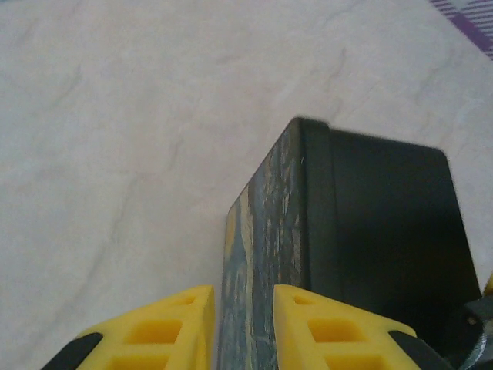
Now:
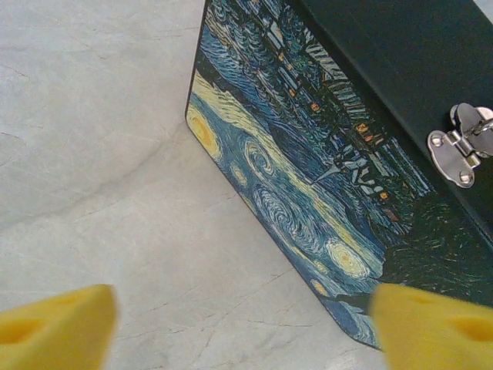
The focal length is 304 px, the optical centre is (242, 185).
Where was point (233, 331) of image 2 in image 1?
out of view
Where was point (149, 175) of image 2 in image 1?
[103, 283]
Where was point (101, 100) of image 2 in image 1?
[32, 230]
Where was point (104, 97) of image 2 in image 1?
[34, 226]
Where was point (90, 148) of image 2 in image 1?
[36, 281]
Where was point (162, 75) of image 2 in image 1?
[84, 183]
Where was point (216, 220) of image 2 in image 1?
hidden
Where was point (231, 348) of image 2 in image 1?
out of view
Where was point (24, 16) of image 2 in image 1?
out of view
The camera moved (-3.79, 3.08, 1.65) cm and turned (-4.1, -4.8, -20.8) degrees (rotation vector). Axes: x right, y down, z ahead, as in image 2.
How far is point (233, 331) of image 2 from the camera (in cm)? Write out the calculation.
Same point in image 1: out of view, so can't triangulate
Depth by eye ≈ 24.4 cm
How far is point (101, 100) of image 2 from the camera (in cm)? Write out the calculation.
Same point in image 1: (32, 230)
Lens distortion: small
Corrected for the turn = (32, 230) rotated by (4.1, 4.8, 20.8) degrees = (69, 138)
Disparity in y = 138 − 100 = 38 px
Pixels from centre = 138 − 185 = -47 px
Depth = (focal length × move down − pixels from centre × move ahead) / disparity = (304 × 3.08 − (-47) × 1.65) / 38 = (936.32 − (-77.55)) / 38 = 1013.87 / 38 = 26.7 cm
